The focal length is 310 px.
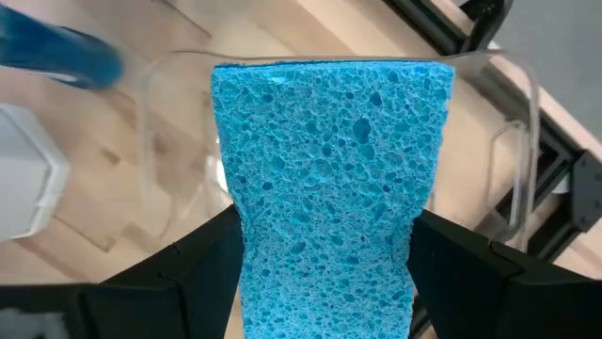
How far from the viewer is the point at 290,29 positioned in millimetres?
283

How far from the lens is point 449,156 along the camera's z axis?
30.4 cm

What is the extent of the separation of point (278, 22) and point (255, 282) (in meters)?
0.25

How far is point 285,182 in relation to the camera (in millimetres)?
89

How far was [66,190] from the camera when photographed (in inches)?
11.55

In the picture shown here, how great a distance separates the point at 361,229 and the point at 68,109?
0.31 meters

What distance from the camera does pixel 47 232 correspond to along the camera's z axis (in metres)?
0.30

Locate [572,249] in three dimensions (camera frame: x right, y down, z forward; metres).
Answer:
(0.277, 0.084, 0.307)

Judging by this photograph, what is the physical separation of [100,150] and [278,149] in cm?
27.6

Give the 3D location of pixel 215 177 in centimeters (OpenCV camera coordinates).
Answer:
(-8.1, 1.1, 29.8)

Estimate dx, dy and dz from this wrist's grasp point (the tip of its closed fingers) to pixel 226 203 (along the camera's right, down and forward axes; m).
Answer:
(-0.083, 0.018, 0.194)

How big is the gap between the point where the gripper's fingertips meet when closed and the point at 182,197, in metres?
0.23

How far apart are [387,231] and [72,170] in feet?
1.03

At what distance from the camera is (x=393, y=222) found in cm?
9.2

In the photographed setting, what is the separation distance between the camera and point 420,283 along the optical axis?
90 millimetres

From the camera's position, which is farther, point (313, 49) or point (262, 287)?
point (313, 49)

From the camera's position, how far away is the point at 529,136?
29.9 centimetres

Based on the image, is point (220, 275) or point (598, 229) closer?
point (220, 275)

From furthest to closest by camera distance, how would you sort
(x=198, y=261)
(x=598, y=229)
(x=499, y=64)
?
(x=598, y=229) > (x=499, y=64) > (x=198, y=261)

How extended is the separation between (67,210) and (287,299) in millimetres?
296

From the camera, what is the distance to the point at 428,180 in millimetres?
87

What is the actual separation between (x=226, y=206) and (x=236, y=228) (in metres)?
0.22

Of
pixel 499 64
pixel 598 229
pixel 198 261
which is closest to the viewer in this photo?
pixel 198 261

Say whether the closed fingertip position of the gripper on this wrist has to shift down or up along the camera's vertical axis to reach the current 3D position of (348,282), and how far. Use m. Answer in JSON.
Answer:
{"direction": "down", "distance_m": 0.019}

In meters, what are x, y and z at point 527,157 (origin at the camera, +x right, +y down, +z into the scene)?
(0.228, -0.009, 0.303)

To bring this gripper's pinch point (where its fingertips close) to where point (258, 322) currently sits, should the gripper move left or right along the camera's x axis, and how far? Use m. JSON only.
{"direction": "left", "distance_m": 0.025}

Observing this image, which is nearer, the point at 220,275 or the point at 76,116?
the point at 220,275
